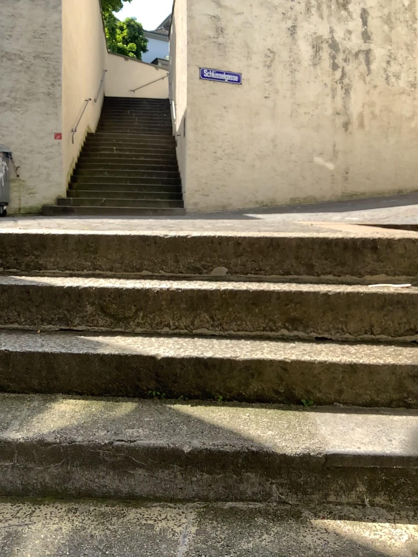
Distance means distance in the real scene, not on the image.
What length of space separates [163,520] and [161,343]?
0.58 meters

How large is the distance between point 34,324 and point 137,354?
0.52 m

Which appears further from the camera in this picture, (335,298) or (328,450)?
(335,298)

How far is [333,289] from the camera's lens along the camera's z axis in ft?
5.62

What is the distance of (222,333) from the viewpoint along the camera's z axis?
172 cm

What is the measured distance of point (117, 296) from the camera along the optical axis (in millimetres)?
1759

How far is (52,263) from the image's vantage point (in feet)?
6.63

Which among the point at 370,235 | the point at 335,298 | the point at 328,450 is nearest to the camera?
the point at 328,450

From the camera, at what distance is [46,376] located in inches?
59.7

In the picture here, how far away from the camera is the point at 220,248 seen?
1959mm

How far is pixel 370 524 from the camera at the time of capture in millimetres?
1135

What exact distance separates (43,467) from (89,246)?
101 centimetres

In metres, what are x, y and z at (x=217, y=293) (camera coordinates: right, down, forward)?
(0.03, 0.06, 1.73)

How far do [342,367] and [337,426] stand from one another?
0.67ft

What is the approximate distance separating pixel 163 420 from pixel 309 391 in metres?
0.46

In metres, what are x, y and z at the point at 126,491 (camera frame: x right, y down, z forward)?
(-0.22, 0.56, 1.23)

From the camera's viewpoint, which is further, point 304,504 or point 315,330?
point 315,330

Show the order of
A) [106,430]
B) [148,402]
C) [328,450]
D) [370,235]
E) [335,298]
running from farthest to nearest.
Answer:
[370,235], [335,298], [148,402], [106,430], [328,450]

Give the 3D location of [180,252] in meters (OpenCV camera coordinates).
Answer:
(-0.12, -0.10, 1.98)

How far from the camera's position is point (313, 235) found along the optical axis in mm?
1923

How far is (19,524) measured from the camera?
113cm

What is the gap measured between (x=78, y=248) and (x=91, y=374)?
2.31 feet

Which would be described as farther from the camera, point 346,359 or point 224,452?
point 346,359
